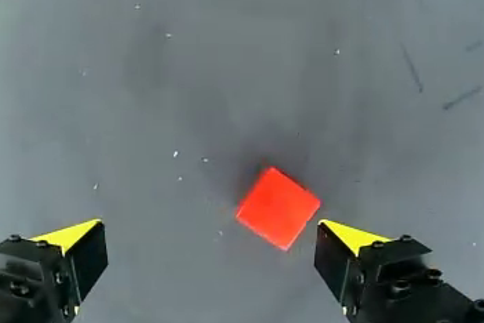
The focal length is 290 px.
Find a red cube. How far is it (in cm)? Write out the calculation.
Position in the image: (277, 207)
Edges: (259, 234), (294, 184)
Span in the image = √((294 − 259)² + (234 − 184)²) = 61 px
Physical span ≈ 2.9 cm
Depth = focal length × physical span ÷ span in the image = 290 × 2.9 ÷ 61 = 13.8 cm
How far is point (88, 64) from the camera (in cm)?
18.5
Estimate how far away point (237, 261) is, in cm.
15.6
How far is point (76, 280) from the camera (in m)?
0.07
